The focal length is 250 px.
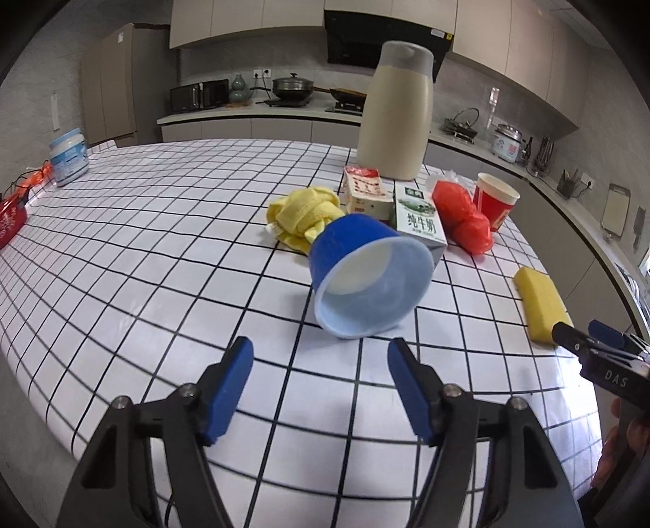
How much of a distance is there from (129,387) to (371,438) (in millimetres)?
161

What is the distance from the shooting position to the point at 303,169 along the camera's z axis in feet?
1.280

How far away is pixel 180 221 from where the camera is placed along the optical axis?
0.259m

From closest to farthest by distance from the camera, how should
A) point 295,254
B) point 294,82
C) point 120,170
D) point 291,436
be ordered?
point 291,436
point 295,254
point 120,170
point 294,82

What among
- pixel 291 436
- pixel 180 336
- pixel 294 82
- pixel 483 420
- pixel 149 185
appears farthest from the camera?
pixel 294 82

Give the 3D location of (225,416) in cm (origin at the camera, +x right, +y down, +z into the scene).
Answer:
(-3.4, 5.2, 7.7)

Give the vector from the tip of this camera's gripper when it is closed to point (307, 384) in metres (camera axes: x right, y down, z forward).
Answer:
(-0.006, 0.032, 0.014)

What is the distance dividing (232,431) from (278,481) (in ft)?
0.129

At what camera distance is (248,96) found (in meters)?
1.602

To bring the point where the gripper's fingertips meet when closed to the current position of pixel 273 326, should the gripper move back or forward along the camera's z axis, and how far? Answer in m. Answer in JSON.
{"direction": "forward", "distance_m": 0.042}

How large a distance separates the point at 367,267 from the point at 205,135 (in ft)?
6.156

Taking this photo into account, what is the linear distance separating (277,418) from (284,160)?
42.1cm

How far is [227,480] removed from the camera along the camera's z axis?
3.73 inches

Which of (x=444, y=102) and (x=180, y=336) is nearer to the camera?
(x=180, y=336)

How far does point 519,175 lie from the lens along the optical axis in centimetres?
122.3

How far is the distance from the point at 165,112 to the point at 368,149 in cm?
216.6

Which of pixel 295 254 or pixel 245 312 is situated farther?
pixel 295 254

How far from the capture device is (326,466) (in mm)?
108

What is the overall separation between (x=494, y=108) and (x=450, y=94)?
0.424 meters

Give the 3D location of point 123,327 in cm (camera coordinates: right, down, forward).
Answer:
(-15.7, 4.1, 15.3)

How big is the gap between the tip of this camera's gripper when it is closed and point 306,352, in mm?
34

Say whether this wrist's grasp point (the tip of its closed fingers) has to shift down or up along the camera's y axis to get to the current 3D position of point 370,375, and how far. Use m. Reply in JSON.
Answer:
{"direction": "down", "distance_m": 0.030}

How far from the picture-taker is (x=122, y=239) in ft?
0.751

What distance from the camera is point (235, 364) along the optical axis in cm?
9.3

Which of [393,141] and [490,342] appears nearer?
[490,342]

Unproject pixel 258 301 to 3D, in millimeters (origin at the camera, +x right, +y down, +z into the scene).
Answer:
(-46, 18, 187)

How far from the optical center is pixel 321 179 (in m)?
0.365
